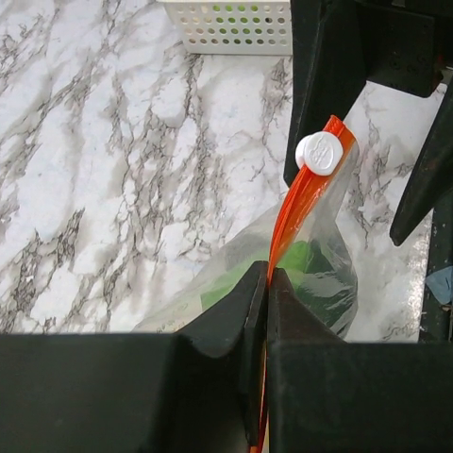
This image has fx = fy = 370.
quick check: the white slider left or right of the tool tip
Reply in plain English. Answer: Right, I think.
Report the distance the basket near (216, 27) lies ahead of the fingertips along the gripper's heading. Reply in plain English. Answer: 15.5 inches ahead.
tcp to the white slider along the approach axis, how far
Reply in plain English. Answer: Approximately 0.9 inches.
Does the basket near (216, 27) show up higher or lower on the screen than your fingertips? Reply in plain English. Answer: In the picture, the basket near (216, 27) appears higher than the fingertips.
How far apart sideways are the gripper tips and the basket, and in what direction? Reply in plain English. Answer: Roughly 2.9 inches left.
